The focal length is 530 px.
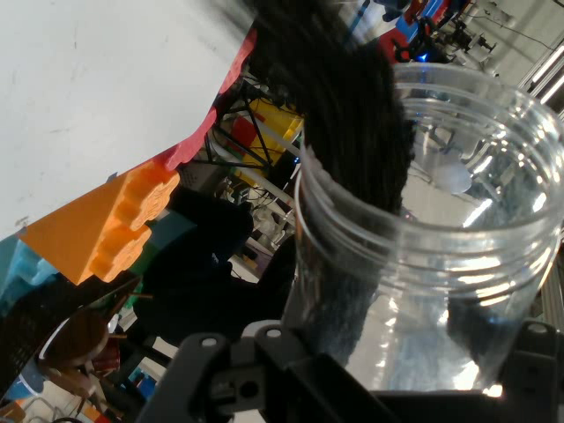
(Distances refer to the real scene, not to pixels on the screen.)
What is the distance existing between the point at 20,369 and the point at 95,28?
84.4 centimetres

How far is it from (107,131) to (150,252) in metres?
1.240

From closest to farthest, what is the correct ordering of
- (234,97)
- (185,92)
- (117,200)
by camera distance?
(185,92)
(117,200)
(234,97)

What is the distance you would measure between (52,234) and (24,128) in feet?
1.957

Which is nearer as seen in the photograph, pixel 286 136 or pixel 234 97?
pixel 234 97

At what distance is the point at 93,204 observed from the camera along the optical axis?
2.841 feet

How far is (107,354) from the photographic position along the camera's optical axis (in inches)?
50.81

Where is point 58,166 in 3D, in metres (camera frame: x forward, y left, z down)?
(0.442, 0.184, -0.037)

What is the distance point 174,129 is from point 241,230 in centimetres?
124.5

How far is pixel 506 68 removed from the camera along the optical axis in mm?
4673

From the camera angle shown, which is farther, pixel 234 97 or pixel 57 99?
pixel 234 97

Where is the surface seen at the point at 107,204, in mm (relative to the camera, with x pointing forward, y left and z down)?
(859, 280, -12)

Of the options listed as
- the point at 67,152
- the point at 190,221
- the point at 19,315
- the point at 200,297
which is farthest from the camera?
the point at 190,221

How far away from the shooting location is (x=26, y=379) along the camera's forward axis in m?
1.048

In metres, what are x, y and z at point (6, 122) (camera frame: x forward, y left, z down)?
(0.346, 0.177, -0.057)

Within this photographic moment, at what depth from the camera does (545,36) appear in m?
4.616

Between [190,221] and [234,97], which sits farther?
[234,97]

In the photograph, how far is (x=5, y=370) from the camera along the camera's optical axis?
1.014 m

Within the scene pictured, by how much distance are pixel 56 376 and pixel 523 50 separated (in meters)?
4.694

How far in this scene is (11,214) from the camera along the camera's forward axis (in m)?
0.427

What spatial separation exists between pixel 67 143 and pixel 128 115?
8.0 centimetres

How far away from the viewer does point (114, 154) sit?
0.527m

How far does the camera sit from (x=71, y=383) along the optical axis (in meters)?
1.095
